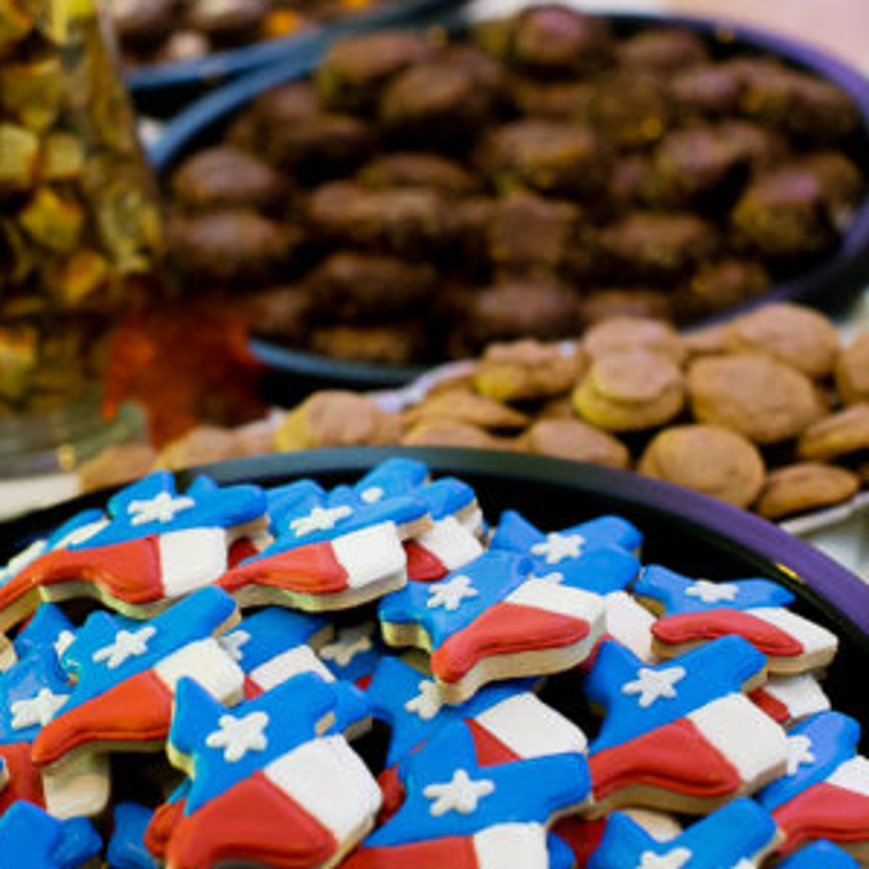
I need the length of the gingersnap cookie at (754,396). I'd put the gingersnap cookie at (754,396) at 5.6 centimetres.
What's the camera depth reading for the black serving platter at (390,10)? 137.4 centimetres or so.
